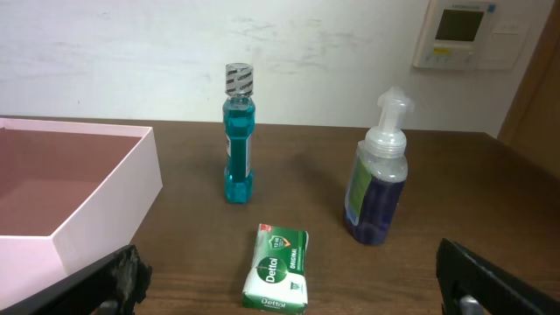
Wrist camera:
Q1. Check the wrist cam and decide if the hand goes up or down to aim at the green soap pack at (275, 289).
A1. down

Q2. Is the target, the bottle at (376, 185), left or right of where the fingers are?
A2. right

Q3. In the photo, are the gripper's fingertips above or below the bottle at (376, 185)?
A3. below

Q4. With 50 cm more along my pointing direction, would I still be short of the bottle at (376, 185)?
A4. no

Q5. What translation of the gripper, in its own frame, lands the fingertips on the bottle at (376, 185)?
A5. right 10.3 cm, down 8.0 cm and forward 18.8 cm

